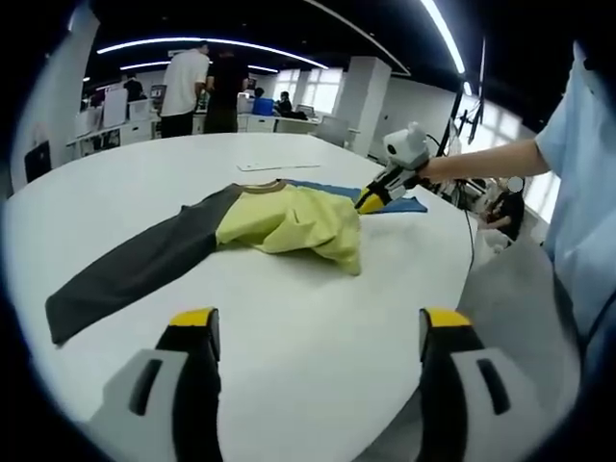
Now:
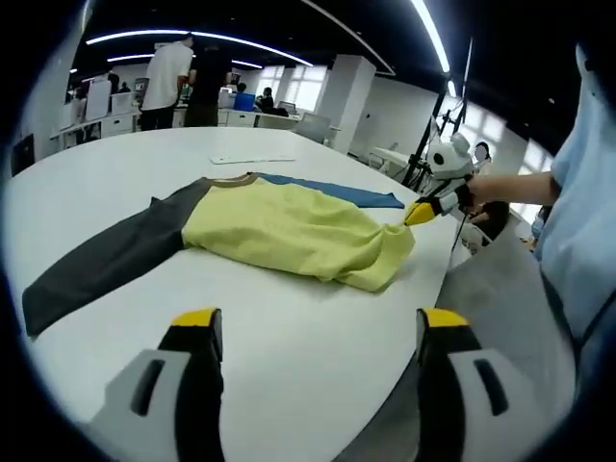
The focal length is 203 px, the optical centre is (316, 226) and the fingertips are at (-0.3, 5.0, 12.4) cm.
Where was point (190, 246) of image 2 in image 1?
[223, 248]
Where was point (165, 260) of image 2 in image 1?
[199, 262]
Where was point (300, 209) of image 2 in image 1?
[329, 214]
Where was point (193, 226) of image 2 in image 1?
[226, 230]
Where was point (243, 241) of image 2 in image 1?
[274, 243]
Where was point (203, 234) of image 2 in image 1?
[236, 237]
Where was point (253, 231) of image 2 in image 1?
[283, 234]
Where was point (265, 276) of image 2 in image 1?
[293, 278]
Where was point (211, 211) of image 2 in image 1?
[242, 215]
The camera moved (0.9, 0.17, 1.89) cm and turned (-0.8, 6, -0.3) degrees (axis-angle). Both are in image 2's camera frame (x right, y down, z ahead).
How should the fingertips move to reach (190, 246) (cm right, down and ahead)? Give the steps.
Same point in image 1: (223, 248)
Lens distortion: too large to triangulate
Depth by eye ≈ 22.8 cm
Right of the camera ≈ -16.6 cm
Down from the camera ≈ 2.7 cm
From the fingertips = (right, down, depth) - fingertips = (-16.6, 2.7, 22.8) - (-0.3, 5.0, 12.4) = (-16.3, -2.3, 10.4) cm
Between the fingers? no
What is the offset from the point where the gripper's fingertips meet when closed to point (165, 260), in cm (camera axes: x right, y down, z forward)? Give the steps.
Same point in image 1: (199, 262)
Lens distortion: too large to triangulate
Depth by eye ≈ 19.4 cm
Right of the camera ≈ -18.5 cm
Down from the camera ≈ 4.1 cm
From the fingertips = (right, down, depth) - fingertips = (-18.5, 4.1, 19.4) - (-0.3, 5.0, 12.4) = (-18.2, -0.9, 7.0) cm
Between the fingers? no
